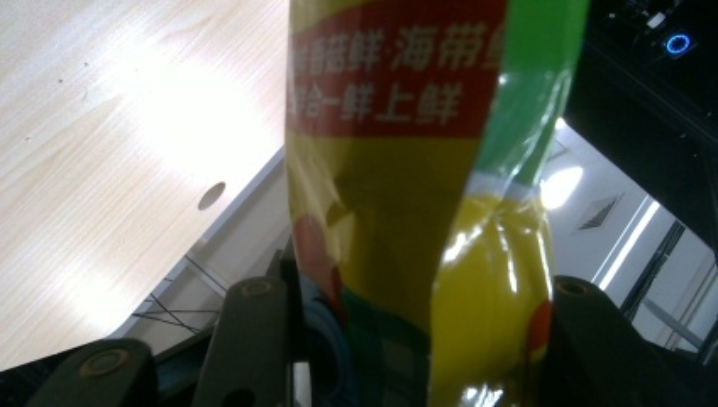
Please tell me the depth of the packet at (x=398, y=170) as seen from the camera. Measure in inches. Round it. That's 2 in.
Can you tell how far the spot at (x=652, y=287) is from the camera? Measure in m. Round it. About 2.39 m.
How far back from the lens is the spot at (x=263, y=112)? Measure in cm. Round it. Roughly 46 cm.
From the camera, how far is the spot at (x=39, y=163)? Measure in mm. I'd estimate 231 mm.
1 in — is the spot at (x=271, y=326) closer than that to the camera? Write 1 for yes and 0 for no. 0
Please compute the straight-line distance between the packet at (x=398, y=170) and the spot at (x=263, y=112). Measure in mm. It's about 439 mm.
